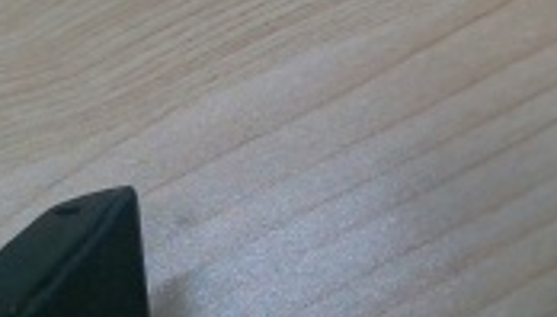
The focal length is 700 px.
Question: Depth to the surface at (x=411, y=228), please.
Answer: approx. 4.3 inches

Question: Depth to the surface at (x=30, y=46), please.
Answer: approx. 5.3 inches

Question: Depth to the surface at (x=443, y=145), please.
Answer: approx. 4.6 inches

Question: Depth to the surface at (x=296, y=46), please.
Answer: approx. 5.1 inches

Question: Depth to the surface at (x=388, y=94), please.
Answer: approx. 4.9 inches

